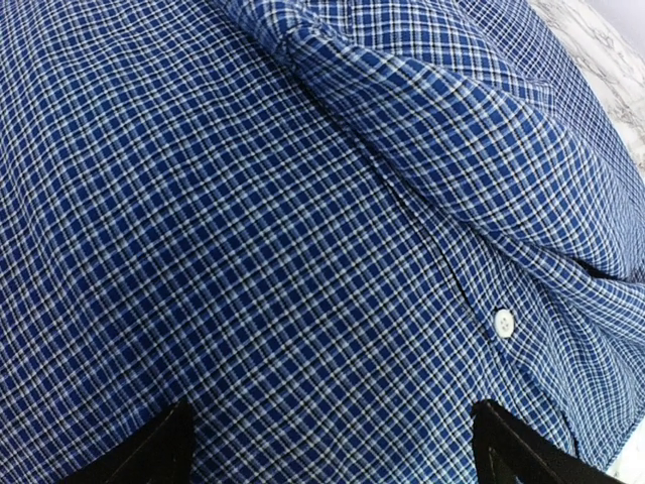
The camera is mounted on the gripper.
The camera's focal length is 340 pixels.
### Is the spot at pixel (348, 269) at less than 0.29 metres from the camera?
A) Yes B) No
A

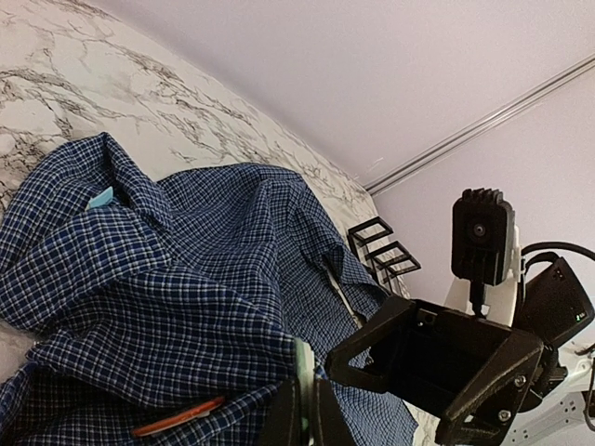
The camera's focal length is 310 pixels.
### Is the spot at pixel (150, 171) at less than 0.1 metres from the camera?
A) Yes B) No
B

